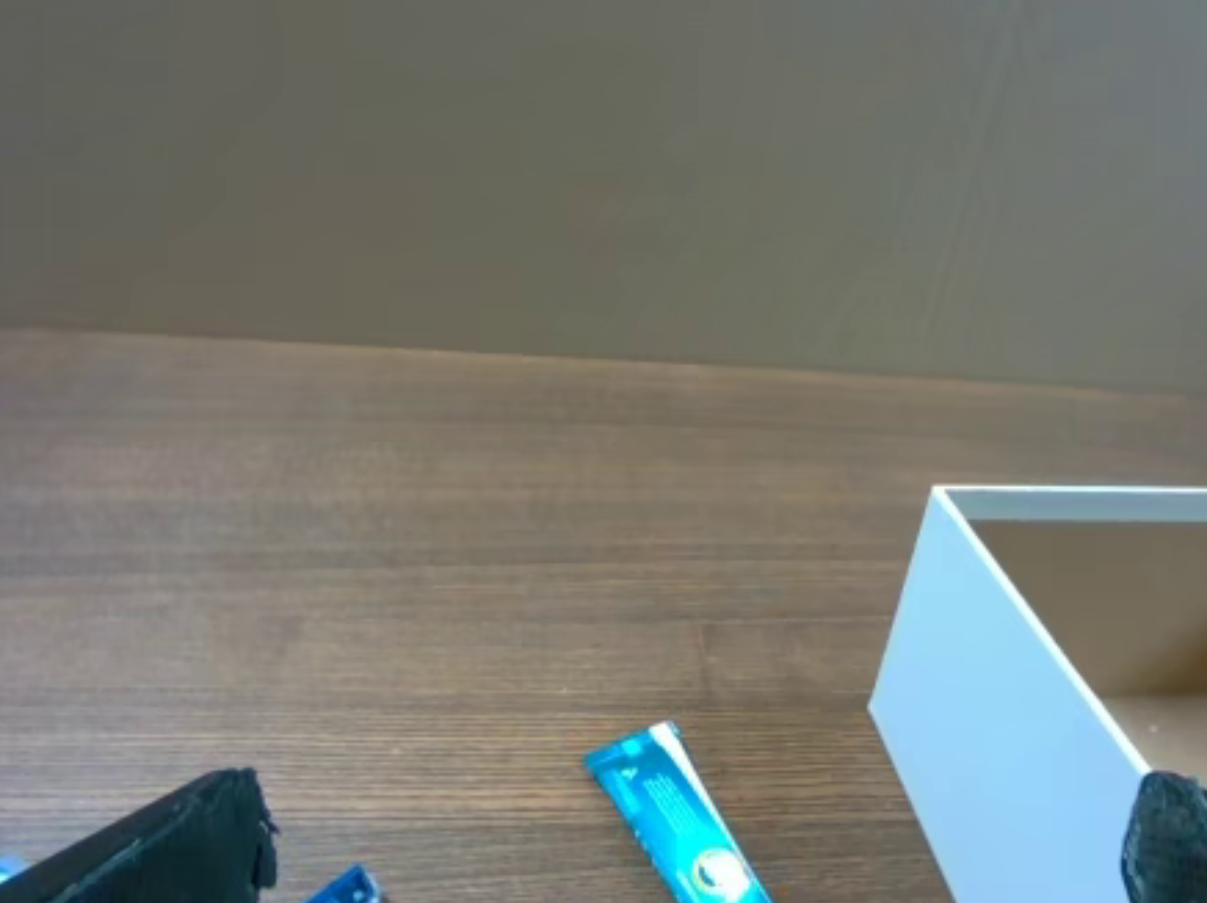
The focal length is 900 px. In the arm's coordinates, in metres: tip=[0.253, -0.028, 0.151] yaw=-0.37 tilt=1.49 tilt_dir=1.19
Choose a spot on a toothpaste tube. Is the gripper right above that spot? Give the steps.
Toothpaste tube: at (647, 774)
Where the gripper would land: below the picture
Offset right in the picture ≈ 0.002 m
Offset up in the picture ≈ 0.145 m
Picture right, in the arm's axes = (cos(yaw), sin(yaw)) = (cos(-0.37), sin(-0.37)) = (0.932, -0.362)
Picture up, in the arm's axes = (-sin(yaw), cos(yaw)) = (0.362, 0.932)
Move = offset right · picture right + offset up · picture up = 0.002 · (0.932, -0.362) + 0.145 · (0.362, 0.932) = (0.054, 0.134) m
New position = tip + move = (0.253, -0.028) + (0.054, 0.134) = (0.307, 0.106) m
Length of the move = √(0.054² + 0.134²) = 0.144 m
Lined up (within 0.02 m)? 0.144 ≥ 0.02, so no
